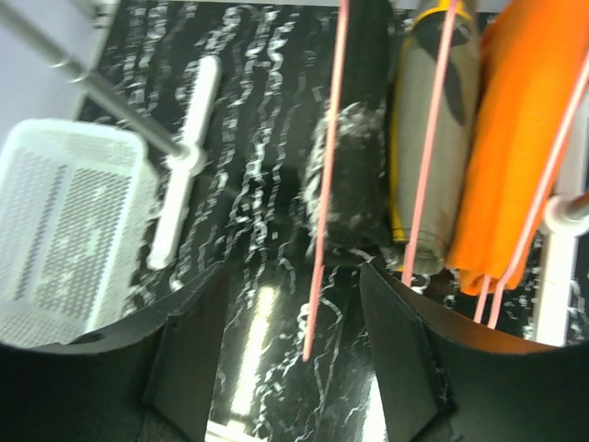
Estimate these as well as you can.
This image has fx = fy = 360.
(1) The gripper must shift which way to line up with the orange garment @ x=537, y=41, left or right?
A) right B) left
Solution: A
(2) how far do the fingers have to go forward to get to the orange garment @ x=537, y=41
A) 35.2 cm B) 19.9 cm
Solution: B
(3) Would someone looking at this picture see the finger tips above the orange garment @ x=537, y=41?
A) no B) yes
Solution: A
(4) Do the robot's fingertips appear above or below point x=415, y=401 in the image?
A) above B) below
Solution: A
